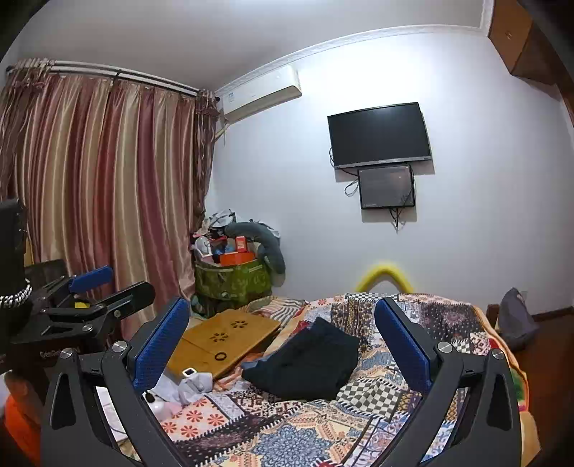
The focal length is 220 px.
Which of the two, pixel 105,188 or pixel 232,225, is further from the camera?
pixel 232,225
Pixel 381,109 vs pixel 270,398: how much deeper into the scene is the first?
0.81 meters
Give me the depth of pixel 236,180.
2.16 meters
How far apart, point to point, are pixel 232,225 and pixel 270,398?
1.63 meters
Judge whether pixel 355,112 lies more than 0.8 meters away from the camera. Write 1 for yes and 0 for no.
1
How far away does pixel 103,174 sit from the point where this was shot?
1.25 meters
